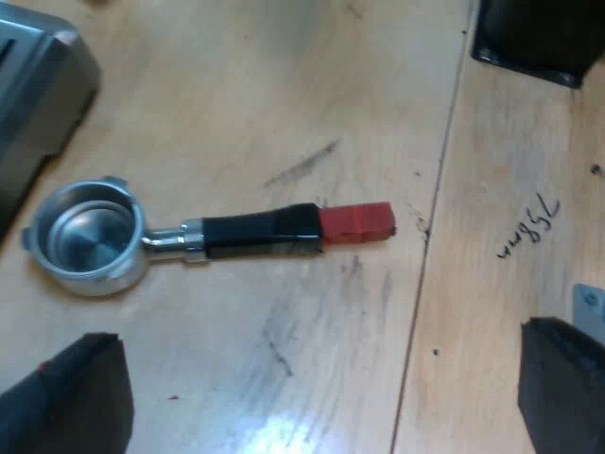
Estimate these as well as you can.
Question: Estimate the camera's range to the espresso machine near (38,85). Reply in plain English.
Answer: 332 mm from the camera.

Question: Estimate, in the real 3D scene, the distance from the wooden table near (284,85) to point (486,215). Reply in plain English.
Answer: Best guess: 174 mm.

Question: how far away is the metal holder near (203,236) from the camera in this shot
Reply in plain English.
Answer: Roughly 337 mm from the viewpoint.

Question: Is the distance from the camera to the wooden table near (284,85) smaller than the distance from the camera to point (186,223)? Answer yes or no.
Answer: No

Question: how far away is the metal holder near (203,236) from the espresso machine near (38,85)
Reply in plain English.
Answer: Around 128 mm, point to point.

